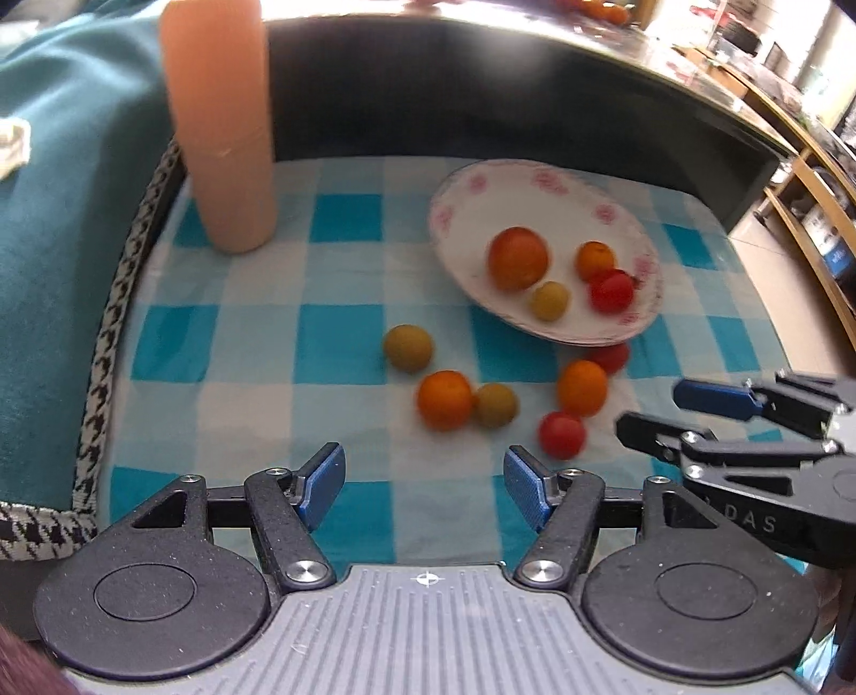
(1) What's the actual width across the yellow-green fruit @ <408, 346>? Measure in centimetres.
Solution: 2.9
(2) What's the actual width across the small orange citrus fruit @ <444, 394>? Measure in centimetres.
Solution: 3.1
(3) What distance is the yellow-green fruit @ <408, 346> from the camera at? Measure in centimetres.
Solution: 22.6
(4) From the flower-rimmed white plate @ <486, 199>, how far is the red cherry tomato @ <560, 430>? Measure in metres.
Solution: 0.195
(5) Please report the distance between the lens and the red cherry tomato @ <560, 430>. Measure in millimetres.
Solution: 214
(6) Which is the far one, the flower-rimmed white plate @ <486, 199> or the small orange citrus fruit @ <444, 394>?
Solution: flower-rimmed white plate
